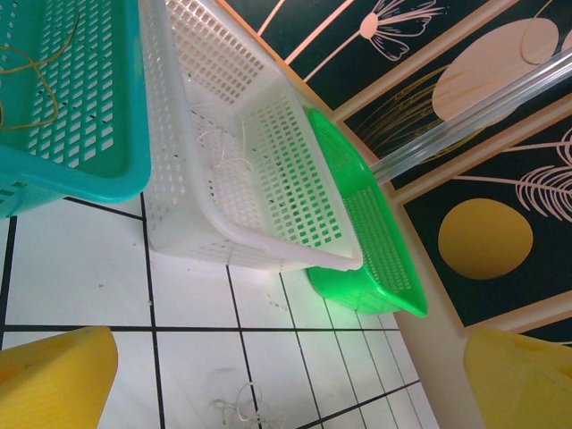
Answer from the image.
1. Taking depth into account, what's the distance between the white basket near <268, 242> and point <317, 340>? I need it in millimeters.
Around 245 millimeters, point to point.
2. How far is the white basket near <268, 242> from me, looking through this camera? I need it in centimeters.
Around 26.3 centimeters.
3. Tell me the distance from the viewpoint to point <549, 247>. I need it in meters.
Roughly 0.683 meters from the viewpoint.
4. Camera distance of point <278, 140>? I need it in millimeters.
Depth: 521 millimeters.
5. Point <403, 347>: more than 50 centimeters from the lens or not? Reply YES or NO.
YES
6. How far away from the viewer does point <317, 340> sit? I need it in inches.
It's about 18.0 inches away.
